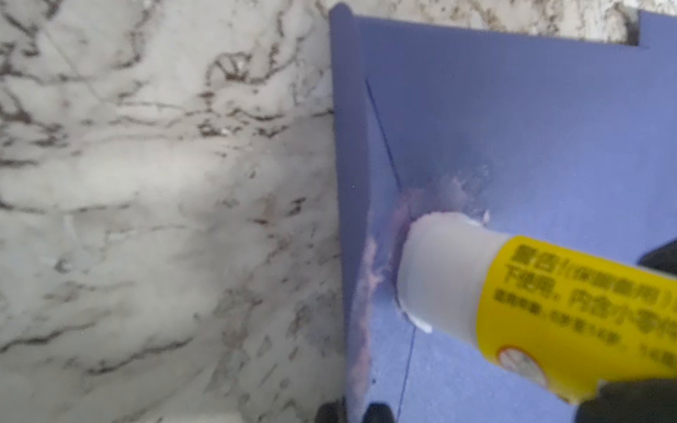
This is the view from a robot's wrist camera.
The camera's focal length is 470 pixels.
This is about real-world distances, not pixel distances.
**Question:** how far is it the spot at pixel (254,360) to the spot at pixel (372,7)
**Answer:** Roughly 0.076 metres.

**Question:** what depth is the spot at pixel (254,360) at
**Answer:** Depth: 0.099 metres.

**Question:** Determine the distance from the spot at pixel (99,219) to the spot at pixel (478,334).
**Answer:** Roughly 0.069 metres.

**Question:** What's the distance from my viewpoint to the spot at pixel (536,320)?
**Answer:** Its depth is about 0.074 metres.

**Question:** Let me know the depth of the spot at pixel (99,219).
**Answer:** Roughly 0.084 metres from the viewpoint.

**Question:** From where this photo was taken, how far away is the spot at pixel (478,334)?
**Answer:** The depth is 0.085 metres.

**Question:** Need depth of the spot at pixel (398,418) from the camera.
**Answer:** I'd say 0.109 metres.

